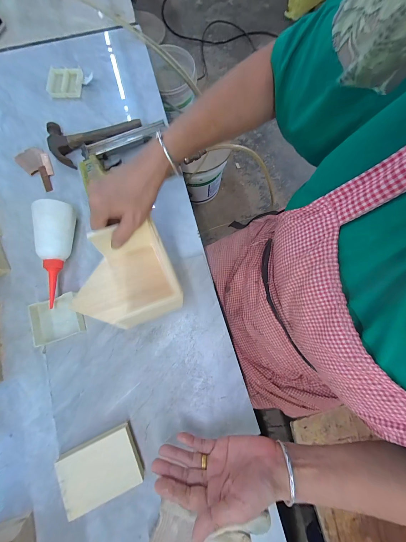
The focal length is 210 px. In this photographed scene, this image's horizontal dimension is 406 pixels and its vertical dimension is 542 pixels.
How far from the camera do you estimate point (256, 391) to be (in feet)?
1.279

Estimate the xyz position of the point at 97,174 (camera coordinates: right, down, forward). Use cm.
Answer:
(-19.0, -17.4, 38.1)

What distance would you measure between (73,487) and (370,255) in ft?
1.505

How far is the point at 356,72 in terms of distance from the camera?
0.164 m

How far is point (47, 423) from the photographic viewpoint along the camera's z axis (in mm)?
339

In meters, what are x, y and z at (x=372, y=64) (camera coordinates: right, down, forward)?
(0.126, -0.154, 0.157)

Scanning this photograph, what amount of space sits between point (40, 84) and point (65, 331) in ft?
1.817

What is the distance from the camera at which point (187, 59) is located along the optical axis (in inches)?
38.96

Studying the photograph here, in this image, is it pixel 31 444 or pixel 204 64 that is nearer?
pixel 31 444

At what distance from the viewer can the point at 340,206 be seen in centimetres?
19.2

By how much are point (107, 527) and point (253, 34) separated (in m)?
2.308

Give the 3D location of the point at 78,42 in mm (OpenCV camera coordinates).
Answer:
(-298, -546, 505)

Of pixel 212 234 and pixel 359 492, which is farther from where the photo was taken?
pixel 212 234

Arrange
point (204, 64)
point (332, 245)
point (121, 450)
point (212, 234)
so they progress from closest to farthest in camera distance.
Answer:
point (332, 245), point (121, 450), point (212, 234), point (204, 64)

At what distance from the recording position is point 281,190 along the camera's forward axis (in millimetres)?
1197

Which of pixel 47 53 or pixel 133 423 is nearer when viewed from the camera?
pixel 133 423

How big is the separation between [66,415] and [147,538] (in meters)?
0.206

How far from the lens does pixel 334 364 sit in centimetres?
21.6

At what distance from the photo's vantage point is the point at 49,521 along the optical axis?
30.9cm

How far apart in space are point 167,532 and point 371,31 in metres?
0.583

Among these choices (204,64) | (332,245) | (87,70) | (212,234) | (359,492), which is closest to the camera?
(332,245)

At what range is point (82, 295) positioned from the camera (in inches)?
12.18

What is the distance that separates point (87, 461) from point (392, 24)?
54.3cm
